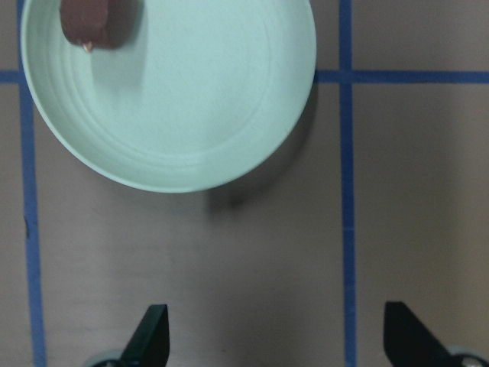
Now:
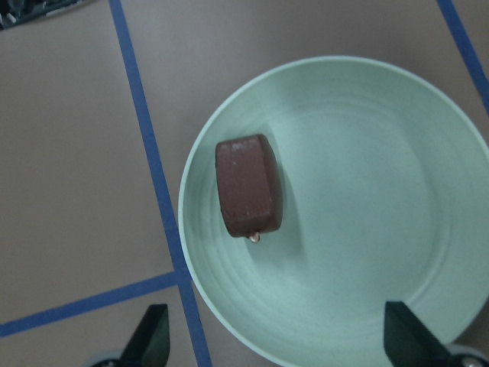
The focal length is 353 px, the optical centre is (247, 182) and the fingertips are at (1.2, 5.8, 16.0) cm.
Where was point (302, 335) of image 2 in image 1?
[118, 152]
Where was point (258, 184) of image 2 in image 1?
out of view
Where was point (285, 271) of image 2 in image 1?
[121, 98]
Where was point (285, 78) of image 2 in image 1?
out of view
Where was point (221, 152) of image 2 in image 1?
out of view
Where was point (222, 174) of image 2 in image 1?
out of view
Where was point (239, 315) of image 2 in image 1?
[64, 119]
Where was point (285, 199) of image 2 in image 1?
[136, 29]
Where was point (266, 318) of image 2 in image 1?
[90, 130]
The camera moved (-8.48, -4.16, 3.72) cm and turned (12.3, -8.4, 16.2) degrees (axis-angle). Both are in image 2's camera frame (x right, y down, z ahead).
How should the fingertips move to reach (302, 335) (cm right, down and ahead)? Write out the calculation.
Match in image 1: (118, 152)
Lens distortion: small
With the camera's turn undone = (118, 152) rotated by (-12.3, 8.4, -16.2) degrees = (180, 256)
Disparity in x = 180 − 302 = -122 px
Pixels from centre = 180 − 247 = -67 px
Depth = (focal length × move right − pixels from centre × move ahead) ÷ disparity = (353 × (-8.48) − (-67) × 3.72) ÷ (-122) = (-2993.44 − (-249.24)) ÷ (-122) = -2744.2 ÷ (-122) = 22.5 cm
Right of the camera = (x − centre x) × depth ÷ focal length = (302 − 247) × 22.5 ÷ 353 = 3.5 cm
Down from the camera = (y − centre y) × depth ÷ focal length = (335 − 182) × 22.5 ÷ 353 = 9.8 cm
From the fingertips = (right, down, depth) − fingertips = (3.5, 9.8, 22.5) − (1.2, 5.8, 16.0) = (2.3, 4.0, 6.5) cm
Between the fingers? no
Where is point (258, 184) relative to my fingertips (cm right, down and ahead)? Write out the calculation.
Match in image 1: out of view, so can't triangulate
Depth by eye ≈ 20.9 cm
Right of the camera = (x − centre x) × depth ÷ focal length = (258 − 247) × 20.9 ÷ 353 = 0.7 cm
Down from the camera = (y − centre y) × depth ÷ focal length = (184 − 182) × 20.9 ÷ 353 = 0.1 cm
From the fingertips = (right, down, depth) − fingertips = (0.7, 0.1, 20.9) − (1.2, 5.8, 16.0) = (-0.5, -5.7, 4.9) cm
Between the fingers? no
